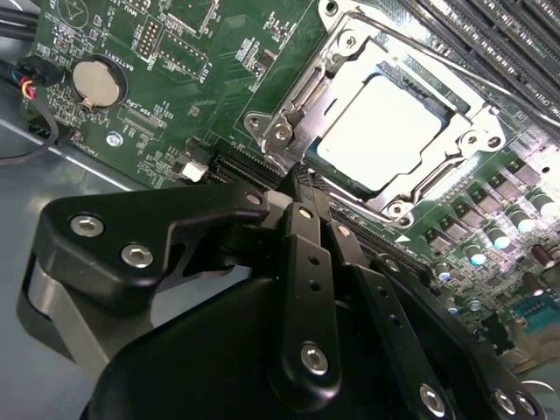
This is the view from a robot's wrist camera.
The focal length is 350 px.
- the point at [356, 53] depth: 13.4 centimeters
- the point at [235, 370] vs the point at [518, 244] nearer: The point at [235, 370]
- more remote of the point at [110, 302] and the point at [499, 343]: The point at [499, 343]
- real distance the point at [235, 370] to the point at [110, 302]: 2.8 centimeters
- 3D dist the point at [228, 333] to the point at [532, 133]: 16.0 centimeters
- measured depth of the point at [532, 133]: 15.3 centimeters
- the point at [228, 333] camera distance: 6.8 centimeters
